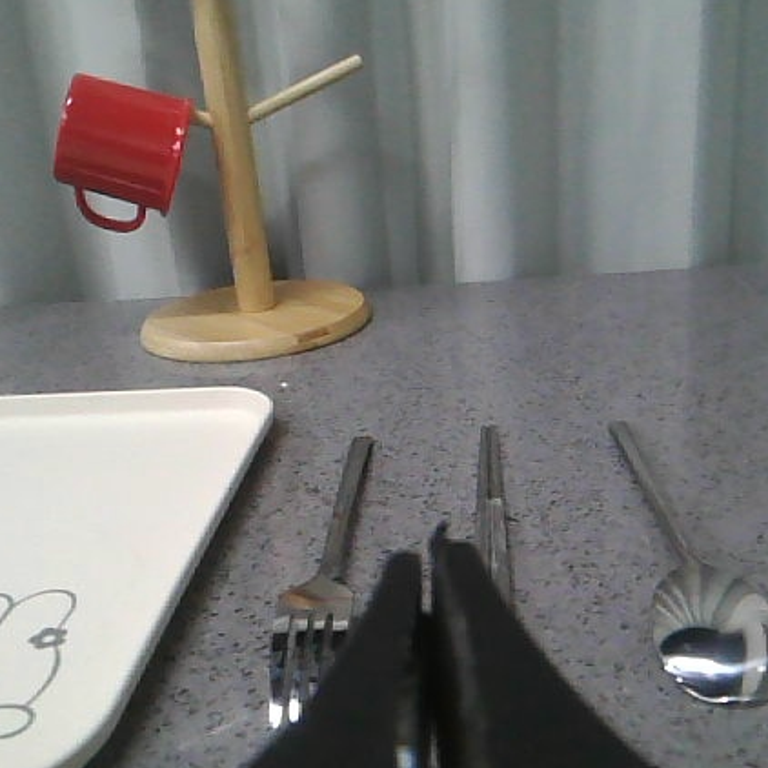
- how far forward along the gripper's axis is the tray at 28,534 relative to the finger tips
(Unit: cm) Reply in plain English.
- Moving straight along its axis, the tool tip reaches the level of the tray at 28,534 after 20.9 cm.
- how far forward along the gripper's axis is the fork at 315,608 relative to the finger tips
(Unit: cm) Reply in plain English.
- Moving straight along its axis, the tool tip reaches the level of the fork at 315,608 after 13.1 cm.
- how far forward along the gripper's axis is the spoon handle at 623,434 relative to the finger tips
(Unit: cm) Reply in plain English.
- Moving straight along its axis, the tool tip reaches the level of the spoon handle at 623,434 after 27.0 cm.
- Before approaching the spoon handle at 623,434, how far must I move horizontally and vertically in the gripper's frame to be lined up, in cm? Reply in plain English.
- To center the spoon handle at 623,434 on the tool axis, the gripper moves 8.8 cm to the right and 9.8 cm down.
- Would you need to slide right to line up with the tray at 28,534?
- no
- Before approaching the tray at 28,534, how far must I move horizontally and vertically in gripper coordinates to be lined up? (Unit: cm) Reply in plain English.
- The sideways and vertical offset from the gripper's axis to the tray at 28,534 is 15.6 cm to the left and 11.4 cm down.
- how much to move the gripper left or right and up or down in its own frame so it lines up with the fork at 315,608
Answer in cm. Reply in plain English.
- To center the fork at 315,608 on the tool axis, the gripper moves 3.4 cm to the left and 9.3 cm down.
